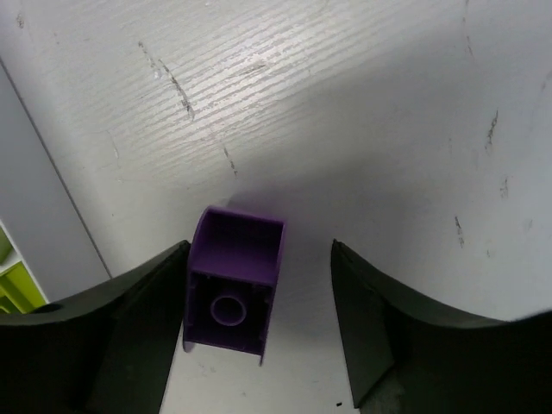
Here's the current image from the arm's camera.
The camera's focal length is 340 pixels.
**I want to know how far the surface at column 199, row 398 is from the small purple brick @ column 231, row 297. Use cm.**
10.3

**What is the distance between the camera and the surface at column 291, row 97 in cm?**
13.6

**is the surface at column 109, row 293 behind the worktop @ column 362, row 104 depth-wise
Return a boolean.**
False

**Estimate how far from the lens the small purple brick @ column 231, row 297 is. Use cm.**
12.6

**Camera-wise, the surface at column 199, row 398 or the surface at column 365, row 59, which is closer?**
surface at column 365, row 59

